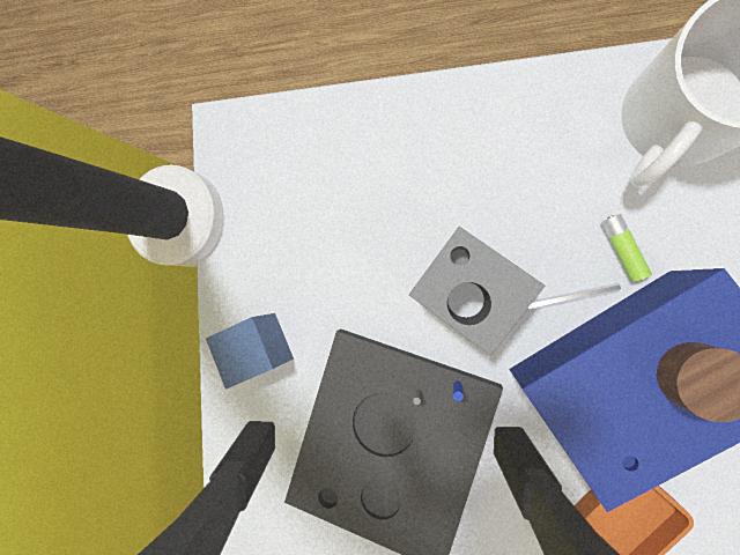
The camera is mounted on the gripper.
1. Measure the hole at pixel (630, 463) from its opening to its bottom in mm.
5 mm.
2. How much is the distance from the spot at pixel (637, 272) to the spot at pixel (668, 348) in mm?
69 mm.
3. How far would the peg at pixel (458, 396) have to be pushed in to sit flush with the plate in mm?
32 mm.
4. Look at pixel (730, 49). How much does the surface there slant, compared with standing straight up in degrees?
0 deg.
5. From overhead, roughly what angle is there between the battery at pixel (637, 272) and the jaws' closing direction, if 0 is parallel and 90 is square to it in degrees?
65 deg.
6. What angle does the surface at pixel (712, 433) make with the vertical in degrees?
90 deg.
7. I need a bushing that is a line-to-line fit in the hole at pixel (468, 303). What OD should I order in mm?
29 mm.
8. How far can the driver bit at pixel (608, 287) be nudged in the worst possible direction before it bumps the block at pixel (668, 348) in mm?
7 mm.
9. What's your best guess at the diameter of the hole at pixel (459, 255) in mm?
13 mm.
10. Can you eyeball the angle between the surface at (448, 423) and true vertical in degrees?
90 deg.
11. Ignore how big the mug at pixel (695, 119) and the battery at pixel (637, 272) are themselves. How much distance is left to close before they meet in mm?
23 mm.
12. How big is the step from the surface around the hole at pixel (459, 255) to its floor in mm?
24 mm.
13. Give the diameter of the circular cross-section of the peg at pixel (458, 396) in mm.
7 mm.
